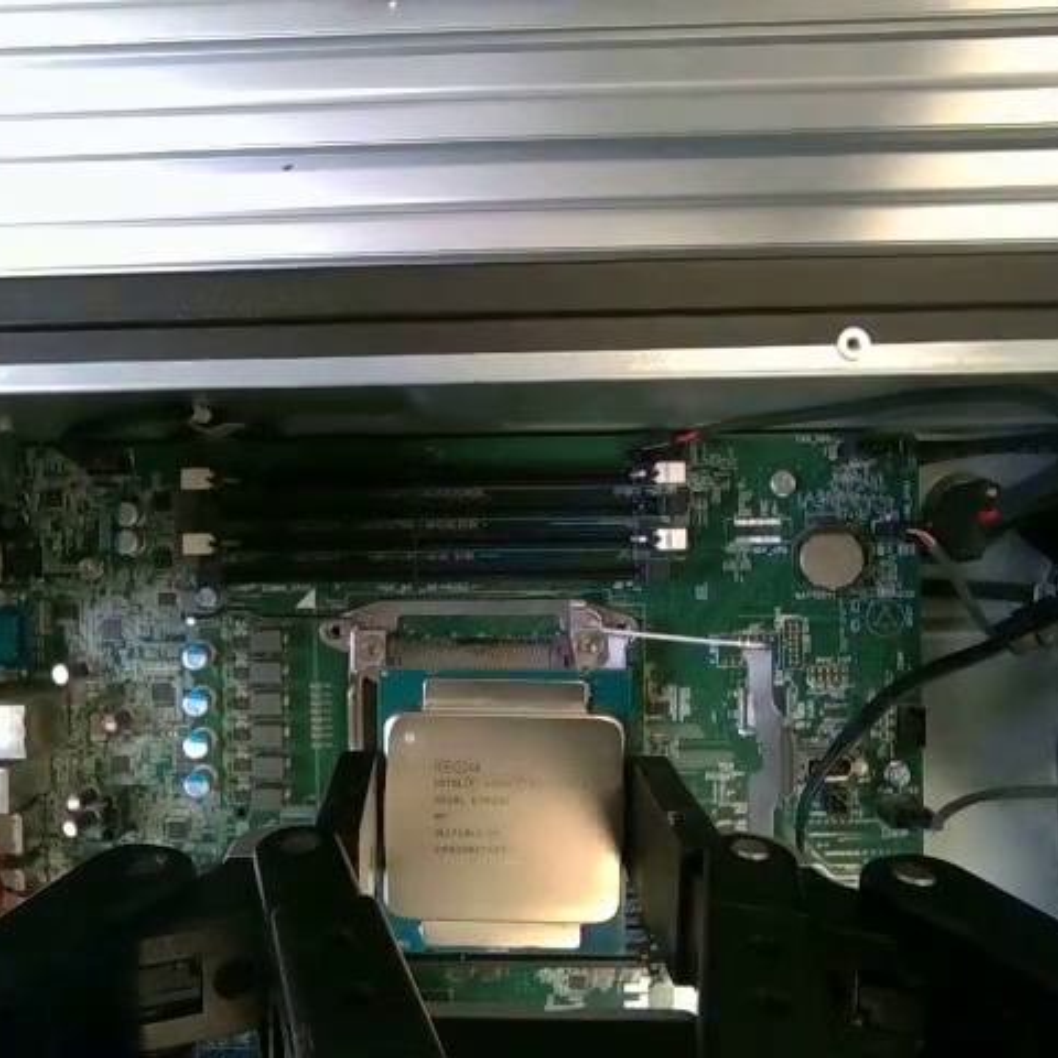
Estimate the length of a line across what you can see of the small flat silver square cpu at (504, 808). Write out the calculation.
Physical span ≈ 3.2 cm
Edge pixels: (503, 921), (506, 714)
Span in the image = √((506 − 503)² + (921 − 714)²) = 207 px
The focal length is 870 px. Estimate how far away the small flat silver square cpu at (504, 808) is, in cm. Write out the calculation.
Distance from the camera = focal length × physical span / span in the image = 870 × 3.2 / 207 = 13.4 cm
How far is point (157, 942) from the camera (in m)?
0.09
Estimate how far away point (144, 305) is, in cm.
13.5
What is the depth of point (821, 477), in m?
0.28
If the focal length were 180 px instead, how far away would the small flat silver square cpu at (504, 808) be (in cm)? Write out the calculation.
Distance from the camera = focal length × physical span / span in the image = 180 × 3.2 / 207 = 2.8 cm
